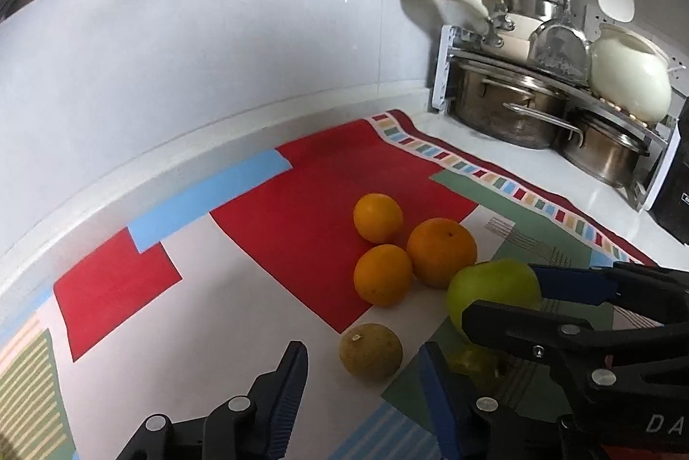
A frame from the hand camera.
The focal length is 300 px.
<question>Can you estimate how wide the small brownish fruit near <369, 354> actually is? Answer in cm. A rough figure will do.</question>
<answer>approx. 3 centimetres</answer>
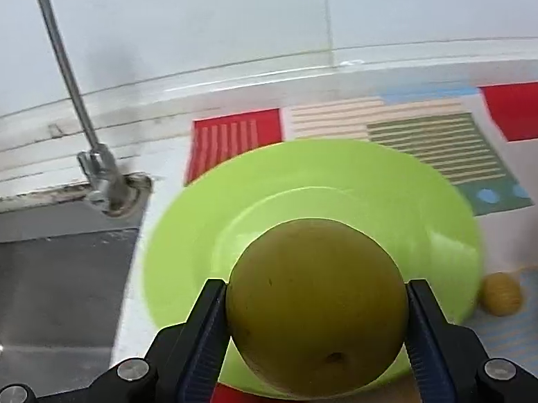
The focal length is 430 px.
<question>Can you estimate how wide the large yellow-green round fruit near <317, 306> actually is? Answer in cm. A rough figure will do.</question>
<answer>approx. 5 centimetres</answer>
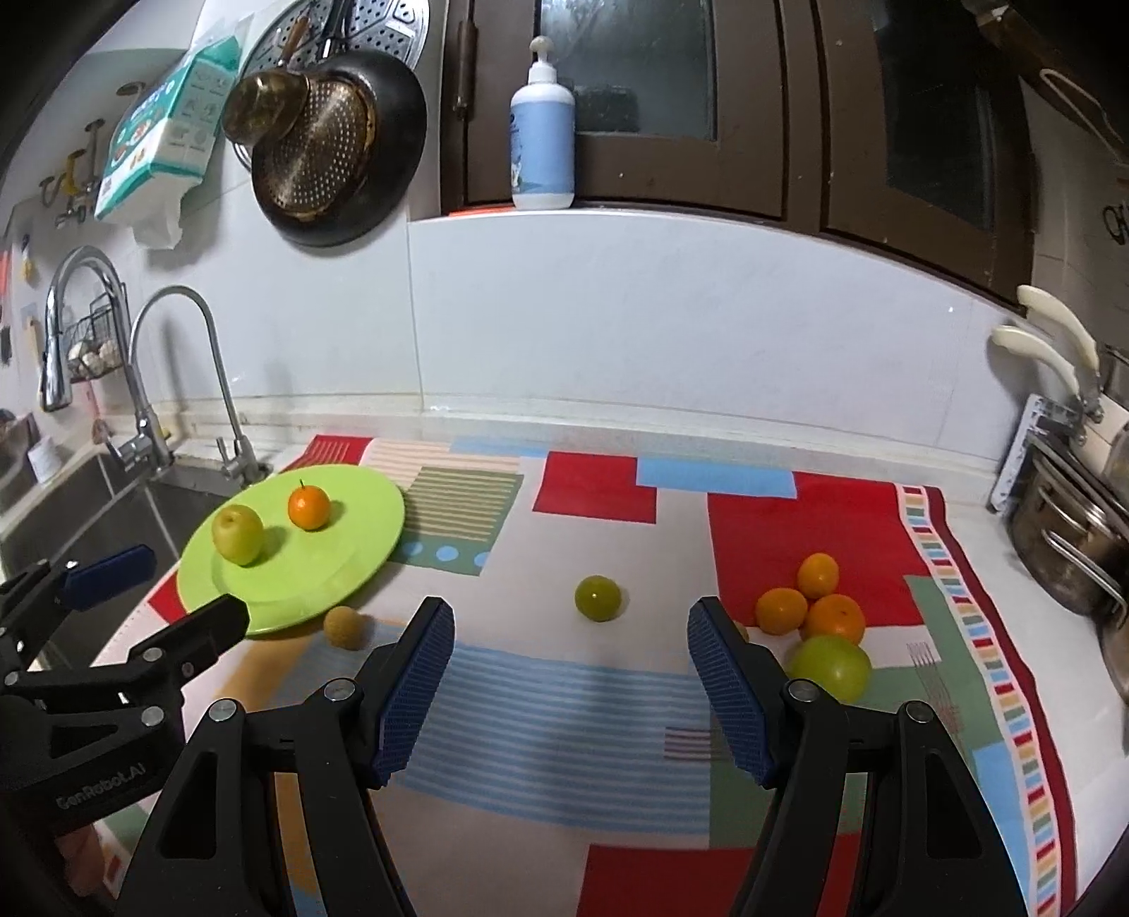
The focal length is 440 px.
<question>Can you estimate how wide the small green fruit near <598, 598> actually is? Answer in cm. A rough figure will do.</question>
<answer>approx. 3 centimetres</answer>
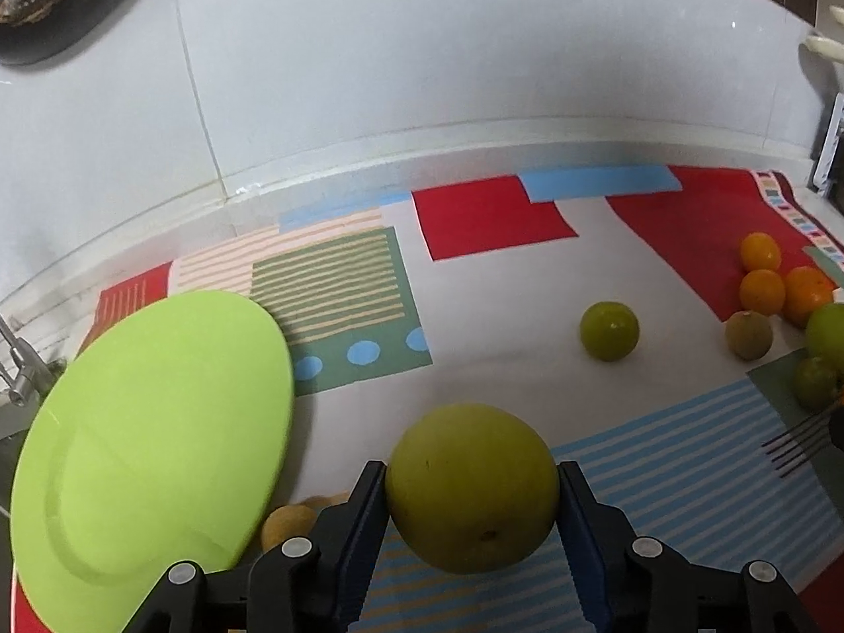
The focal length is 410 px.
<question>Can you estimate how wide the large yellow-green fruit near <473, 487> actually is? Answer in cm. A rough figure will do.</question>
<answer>approx. 5 centimetres</answer>
